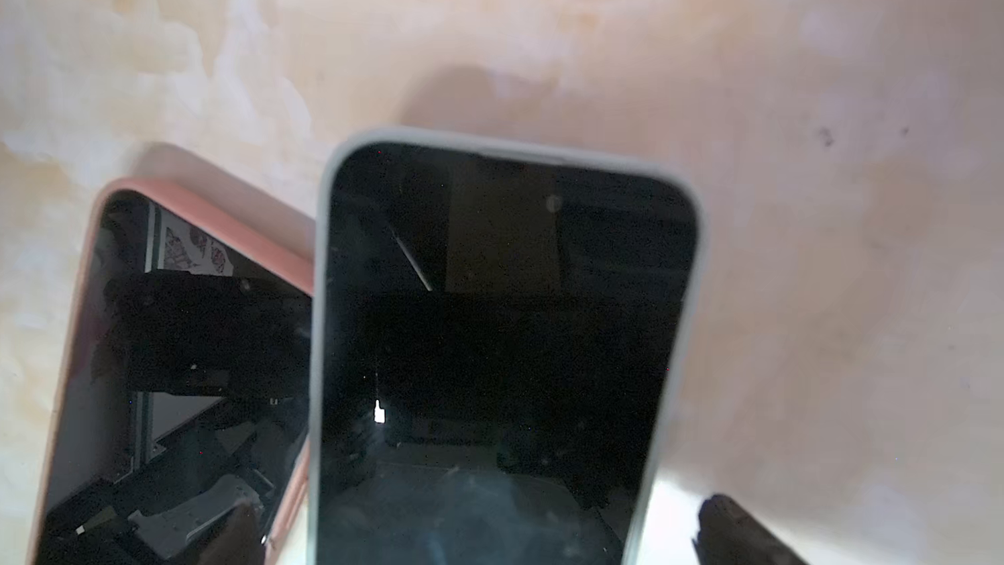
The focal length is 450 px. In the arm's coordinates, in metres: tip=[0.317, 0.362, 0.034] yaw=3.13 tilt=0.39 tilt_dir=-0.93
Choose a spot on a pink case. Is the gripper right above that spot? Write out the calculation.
Pink case: pixel (168, 385)
Where the gripper would land: (480, 504)
Gap right in the image: about -0.083 m
Gap up in the image: about 0.017 m
Image right, in the arm's axes = (cos(yaw), sin(yaw)) = (cos(3.13), sin(3.13)) = (-1.000, 0.012)
Image up, in the arm's axes = (-sin(yaw), cos(yaw)) = (-0.012, -1.000)
Move = gap right * image right + gap up * image up = -0.083 * (-1.000, 0.012) + 0.017 * (-0.012, -1.000) = (0.083, -0.018) m
Target = tip + move = (0.317, 0.362) + (0.083, -0.018) = (0.400, 0.344) m
Distance to move = sqrt(0.083^2 + (-0.018)^2) = 0.085 m
Lined up (within 0.02 m)? 0.085 >= 0.02, so no
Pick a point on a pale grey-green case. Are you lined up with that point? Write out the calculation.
Pale grey-green case: pixel (502, 405)
Where the gripper would land: (480, 504)
Gap right in the image: about 0.005 m
Gap up in the image: about 0.023 m
Image right, in the arm's axes = (cos(yaw), sin(yaw)) = (cos(3.13), sin(3.13)) = (-1.000, 0.012)
Image up, in the arm's axes = (-sin(yaw), cos(yaw)) = (-0.012, -1.000)
Move = gap right * image right + gap up * image up = 0.005 * (-1.000, 0.012) + 0.023 * (-0.012, -1.000) = (-0.005, -0.023) m
Target = tip + move = (0.317, 0.362) + (-0.005, -0.023) = (0.312, 0.339) m
Distance to move = sqrt((-0.005)^2 + (-0.023)^2) = 0.024 m
Lined up (within 0.02 m)? 0.024 >= 0.02, so no
